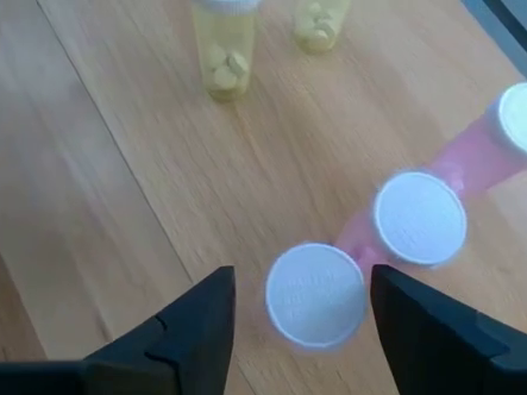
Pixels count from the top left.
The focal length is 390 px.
If the robot picked up the white cap at (314,284), it would carry it to the yellow bottle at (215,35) by moving it to the left in the frame.
the on-screen vertical direction for getting the white cap at (314,284) to the yellow bottle is up
the white cap at (314,284) is the destination; in depth from the camera, the yellow bottle goes closer
